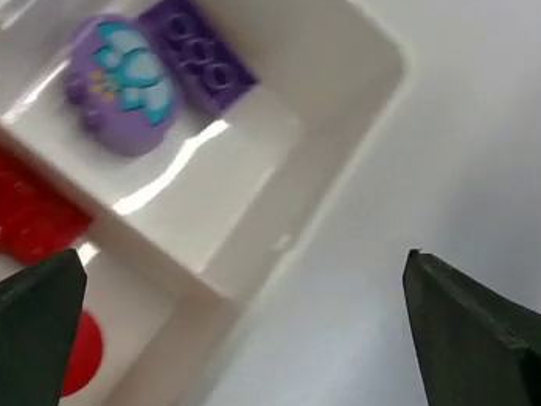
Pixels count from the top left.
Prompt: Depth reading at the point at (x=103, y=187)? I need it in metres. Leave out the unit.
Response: 0.295

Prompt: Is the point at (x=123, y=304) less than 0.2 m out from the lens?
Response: No

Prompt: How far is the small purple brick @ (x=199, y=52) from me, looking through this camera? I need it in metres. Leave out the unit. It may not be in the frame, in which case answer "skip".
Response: 0.308

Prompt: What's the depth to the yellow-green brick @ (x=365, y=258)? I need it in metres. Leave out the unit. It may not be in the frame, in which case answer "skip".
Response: skip

